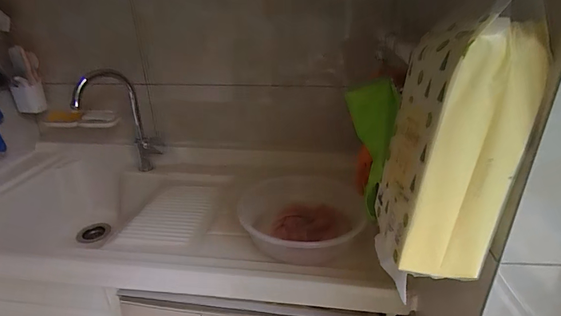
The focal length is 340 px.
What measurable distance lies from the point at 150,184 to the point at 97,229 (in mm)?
254

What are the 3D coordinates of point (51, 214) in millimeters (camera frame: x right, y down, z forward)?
(-756, 186, 1121)

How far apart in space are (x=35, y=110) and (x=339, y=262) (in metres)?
1.068

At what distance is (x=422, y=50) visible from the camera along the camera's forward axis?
398 mm

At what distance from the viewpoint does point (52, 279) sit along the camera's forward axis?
0.742 metres

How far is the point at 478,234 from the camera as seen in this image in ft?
1.143

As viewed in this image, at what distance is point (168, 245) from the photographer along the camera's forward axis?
81.6 centimetres

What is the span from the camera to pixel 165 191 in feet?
3.572

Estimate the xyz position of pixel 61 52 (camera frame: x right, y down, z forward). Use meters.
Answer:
(-0.631, -0.305, 0.980)

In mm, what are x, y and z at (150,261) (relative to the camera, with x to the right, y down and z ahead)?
(-278, 222, 726)

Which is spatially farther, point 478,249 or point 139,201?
point 139,201

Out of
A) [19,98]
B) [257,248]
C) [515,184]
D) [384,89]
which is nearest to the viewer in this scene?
[515,184]

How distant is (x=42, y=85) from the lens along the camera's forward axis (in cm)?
106.6

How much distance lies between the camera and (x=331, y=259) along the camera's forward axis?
724 millimetres

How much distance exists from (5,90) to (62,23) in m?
0.356

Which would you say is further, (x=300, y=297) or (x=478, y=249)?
(x=300, y=297)

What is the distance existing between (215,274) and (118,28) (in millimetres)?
1104

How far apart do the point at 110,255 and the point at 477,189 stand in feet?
2.442

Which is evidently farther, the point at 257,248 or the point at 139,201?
the point at 139,201

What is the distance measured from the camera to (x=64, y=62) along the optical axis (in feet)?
3.286

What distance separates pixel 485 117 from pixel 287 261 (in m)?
0.524

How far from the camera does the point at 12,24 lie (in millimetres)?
935

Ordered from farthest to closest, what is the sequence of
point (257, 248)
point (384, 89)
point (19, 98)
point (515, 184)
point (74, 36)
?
point (19, 98) → point (74, 36) → point (257, 248) → point (384, 89) → point (515, 184)
